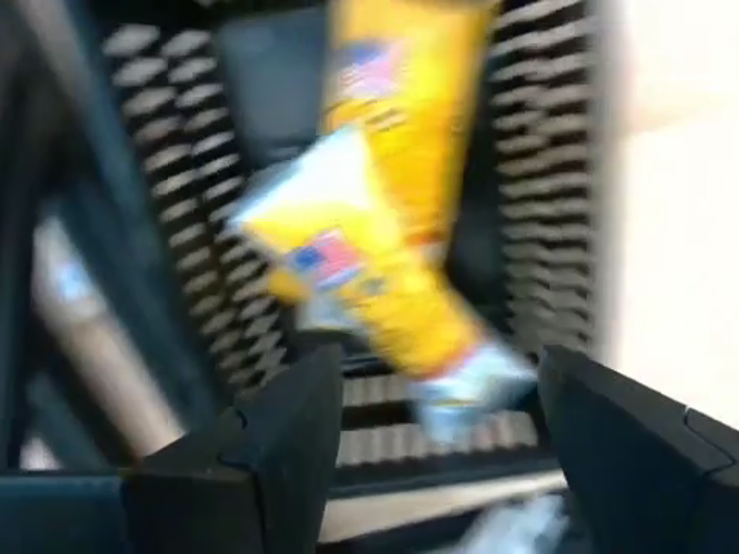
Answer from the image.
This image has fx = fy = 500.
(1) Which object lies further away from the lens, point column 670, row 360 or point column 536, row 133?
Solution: point column 670, row 360
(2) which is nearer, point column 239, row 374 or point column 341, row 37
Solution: point column 341, row 37
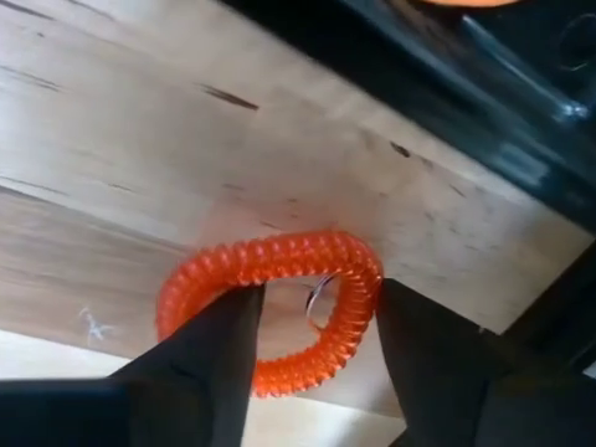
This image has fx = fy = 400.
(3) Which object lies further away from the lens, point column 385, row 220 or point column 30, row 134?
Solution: point column 385, row 220
